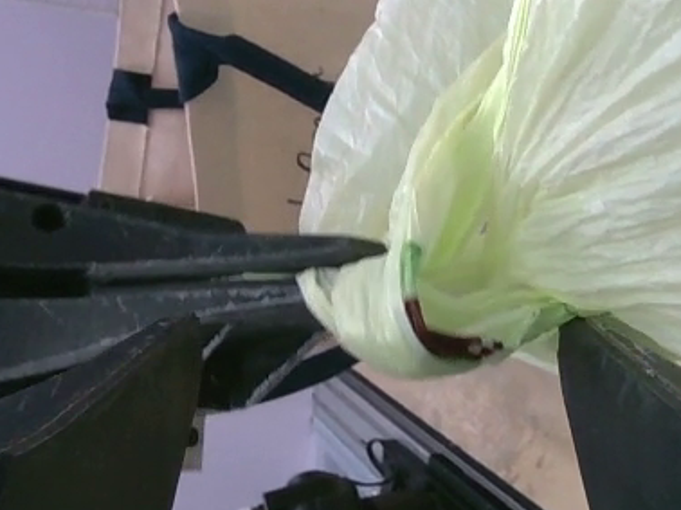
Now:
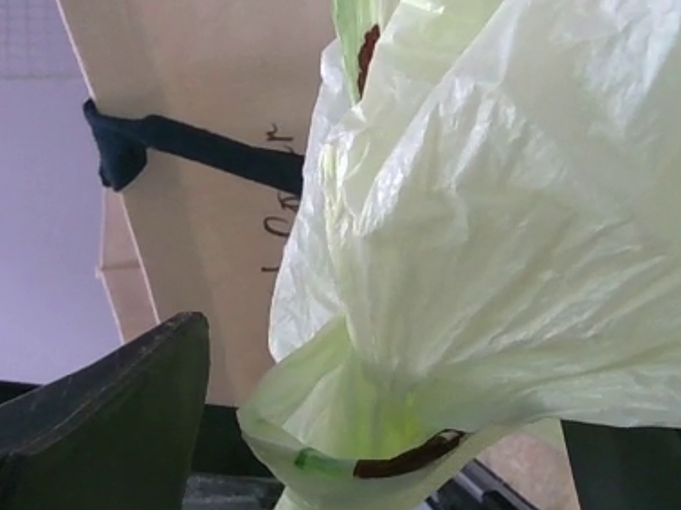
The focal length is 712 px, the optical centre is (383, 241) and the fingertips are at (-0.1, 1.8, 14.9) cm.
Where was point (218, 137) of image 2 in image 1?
[285, 64]
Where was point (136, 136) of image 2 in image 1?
[217, 51]
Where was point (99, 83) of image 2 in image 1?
[184, 0]
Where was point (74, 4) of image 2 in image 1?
out of view
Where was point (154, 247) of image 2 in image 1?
[205, 161]
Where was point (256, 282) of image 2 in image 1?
[282, 212]
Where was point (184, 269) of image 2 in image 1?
[227, 187]
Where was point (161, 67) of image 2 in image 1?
out of view
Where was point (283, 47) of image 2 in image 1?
out of view
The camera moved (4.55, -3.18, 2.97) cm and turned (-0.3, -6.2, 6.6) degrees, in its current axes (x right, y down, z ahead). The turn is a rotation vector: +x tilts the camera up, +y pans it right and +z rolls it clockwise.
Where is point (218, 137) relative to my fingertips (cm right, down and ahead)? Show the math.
Same point in image 1: (285, 64)
Lens distortion: small
Without the rotation = (285, 64) rotated by (0.3, 6.2, -6.6) degrees = (343, 70)
Shift in x = 343 - 218 = 125 px
Pixels from centre = 343 - 383 = -40 px
Depth = (focal length × move right - pixels from centre × move ahead) / shift = (712 × 4.55 - (-40) × 2.97) / 125 = (3239.6 - (-118.8)) / 125 = 3358.4 / 125 = 26.9 cm
Right of the camera = (x - centre x) × depth / focal length = (218 - 383) × 26.9 / 712 = -6.2 cm
Down from the camera = (y - centre y) × depth / focal length = (137 - 241) × 26.9 / 712 = -3.9 cm
From the fingertips = (right, down, depth) - fingertips = (-6.2, -3.9, 26.9) - (-0.1, 1.8, 14.9) = (-6.1, -5.7, 12.0) cm
Between the fingers? no
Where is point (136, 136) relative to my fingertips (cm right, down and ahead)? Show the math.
Same point in image 1: (217, 51)
Lens distortion: small
Without the rotation = (217, 51) rotated by (0.3, 6.2, -6.6) degrees = (276, 67)
Shift in x = 276 - 136 = 140 px
Pixels from centre = 276 - 383 = -107 px
Depth = (focal length × move right - pixels from centre × move ahead) / shift = (712 × 4.55 - (-107) × 2.97) / 140 = (3239.6 - (-317.79)) / 140 = 3557.39 / 140 = 25.4 cm
Right of the camera = (x - centre x) × depth / focal length = (136 - 383) × 25.4 / 712 = -8.8 cm
Down from the camera = (y - centre y) × depth / focal length = (136 - 241) × 25.4 / 712 = -3.7 cm
From the fingertips = (right, down, depth) - fingertips = (-8.8, -3.7, 25.4) - (-0.1, 1.8, 14.9) = (-8.7, -5.5, 10.5) cm
Between the fingers? no
